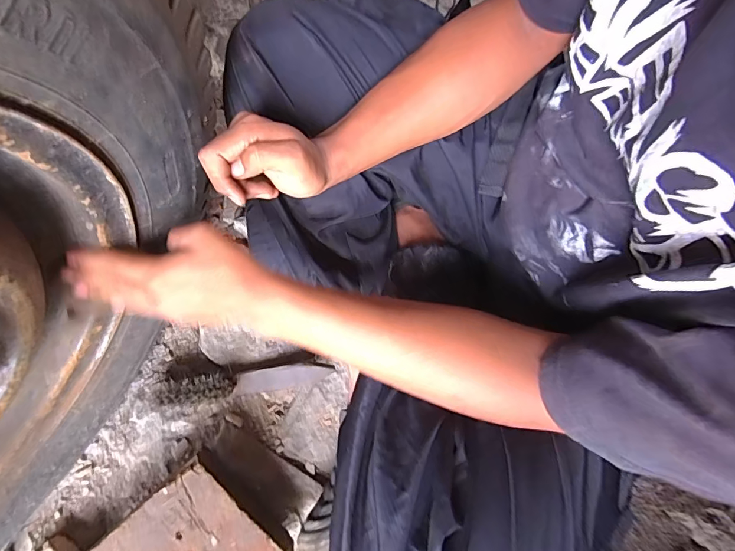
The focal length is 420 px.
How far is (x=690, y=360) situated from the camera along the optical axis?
249mm

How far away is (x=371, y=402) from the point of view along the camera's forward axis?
1.313 feet

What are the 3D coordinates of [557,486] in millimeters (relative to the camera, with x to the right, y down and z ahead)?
(145, 164, 359)

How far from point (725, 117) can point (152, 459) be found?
63.5 centimetres

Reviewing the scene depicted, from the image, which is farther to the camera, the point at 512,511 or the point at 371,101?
the point at 371,101

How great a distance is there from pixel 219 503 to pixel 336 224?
326mm

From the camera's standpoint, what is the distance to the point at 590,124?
0.37m

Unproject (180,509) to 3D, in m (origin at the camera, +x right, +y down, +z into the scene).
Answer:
(-0.200, 0.246, 0.445)

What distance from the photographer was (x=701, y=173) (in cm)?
25.2

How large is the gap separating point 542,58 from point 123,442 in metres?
0.66

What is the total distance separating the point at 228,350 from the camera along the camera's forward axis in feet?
1.84

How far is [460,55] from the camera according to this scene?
1.244 ft

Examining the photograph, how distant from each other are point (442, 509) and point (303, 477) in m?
0.29

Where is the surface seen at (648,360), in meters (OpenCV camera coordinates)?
(0.162, 0.048, 0.268)

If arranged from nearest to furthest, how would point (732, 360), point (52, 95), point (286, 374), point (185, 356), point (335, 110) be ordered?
point (52, 95) < point (732, 360) < point (335, 110) < point (286, 374) < point (185, 356)

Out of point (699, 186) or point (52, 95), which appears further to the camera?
point (699, 186)

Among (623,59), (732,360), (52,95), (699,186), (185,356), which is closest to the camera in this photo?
(52,95)

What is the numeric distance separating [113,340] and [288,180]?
0.897ft

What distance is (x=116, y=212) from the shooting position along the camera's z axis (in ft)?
1.08

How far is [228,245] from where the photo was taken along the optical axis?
35.5cm

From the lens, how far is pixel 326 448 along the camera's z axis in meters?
0.56

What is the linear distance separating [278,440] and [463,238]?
1.168 feet
